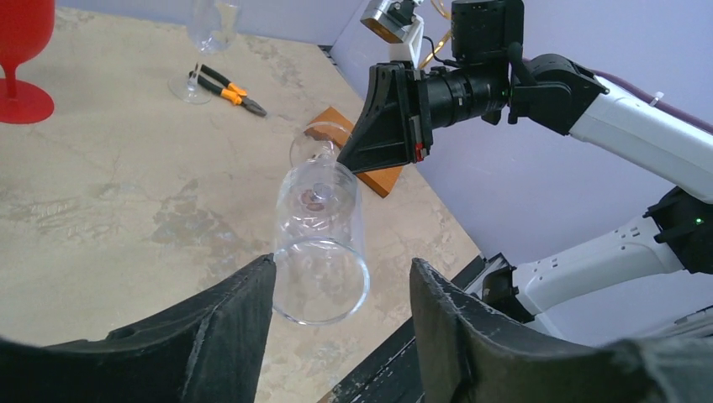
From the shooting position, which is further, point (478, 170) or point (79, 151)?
point (478, 170)

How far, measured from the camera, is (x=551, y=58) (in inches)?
15.26

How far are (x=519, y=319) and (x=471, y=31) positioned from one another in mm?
406

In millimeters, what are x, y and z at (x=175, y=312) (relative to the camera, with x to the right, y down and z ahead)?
(-45, 26, 86)

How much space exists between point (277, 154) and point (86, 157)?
0.277 m

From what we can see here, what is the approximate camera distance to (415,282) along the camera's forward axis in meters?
0.129

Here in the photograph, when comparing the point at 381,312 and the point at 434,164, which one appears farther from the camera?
the point at 434,164

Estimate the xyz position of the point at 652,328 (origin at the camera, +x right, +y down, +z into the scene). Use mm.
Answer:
(571, 245, 703)

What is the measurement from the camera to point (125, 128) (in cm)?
49.8

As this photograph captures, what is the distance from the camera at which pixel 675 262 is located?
16.40 inches

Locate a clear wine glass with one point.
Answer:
(322, 243)

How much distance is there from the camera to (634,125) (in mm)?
363

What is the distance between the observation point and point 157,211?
453mm

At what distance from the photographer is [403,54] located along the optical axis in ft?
1.159

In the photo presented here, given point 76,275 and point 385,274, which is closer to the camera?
point 76,275

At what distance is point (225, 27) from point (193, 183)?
0.235 meters

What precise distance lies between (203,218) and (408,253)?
1.209ft

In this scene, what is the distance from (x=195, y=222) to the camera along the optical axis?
1.550 ft
